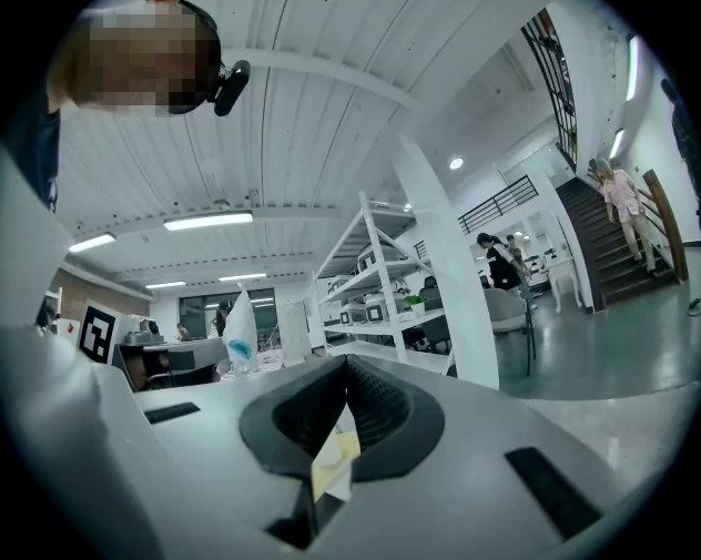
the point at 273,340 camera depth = 492 centimeters
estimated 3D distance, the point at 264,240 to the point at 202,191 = 167 centimeters
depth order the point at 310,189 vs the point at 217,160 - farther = The point at 310,189
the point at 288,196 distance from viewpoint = 215 centimeters
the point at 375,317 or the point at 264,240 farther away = The point at 264,240
